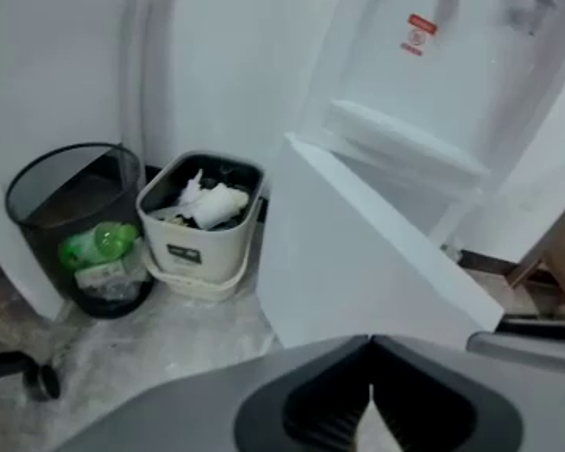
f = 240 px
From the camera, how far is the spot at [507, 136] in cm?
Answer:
19.9
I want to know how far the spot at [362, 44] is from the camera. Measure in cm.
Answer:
20.2
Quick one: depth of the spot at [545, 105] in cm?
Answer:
14.8
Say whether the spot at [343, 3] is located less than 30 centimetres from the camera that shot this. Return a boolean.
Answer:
true
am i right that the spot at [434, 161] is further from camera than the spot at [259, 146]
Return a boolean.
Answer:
false
